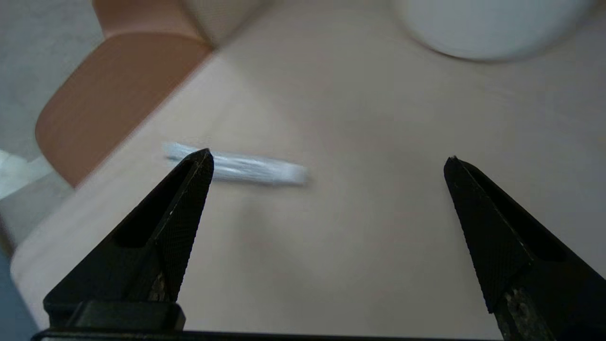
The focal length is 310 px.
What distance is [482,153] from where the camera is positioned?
0.166m

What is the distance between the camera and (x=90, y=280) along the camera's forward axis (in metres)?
0.065

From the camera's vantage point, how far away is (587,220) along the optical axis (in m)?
0.141

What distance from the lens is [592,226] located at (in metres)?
0.140

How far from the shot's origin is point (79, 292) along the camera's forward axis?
0.062 metres

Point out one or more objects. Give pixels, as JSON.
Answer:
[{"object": "tube", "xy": [246, 169]}]

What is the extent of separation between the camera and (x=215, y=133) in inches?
8.25

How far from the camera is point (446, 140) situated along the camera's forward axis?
17.3 centimetres
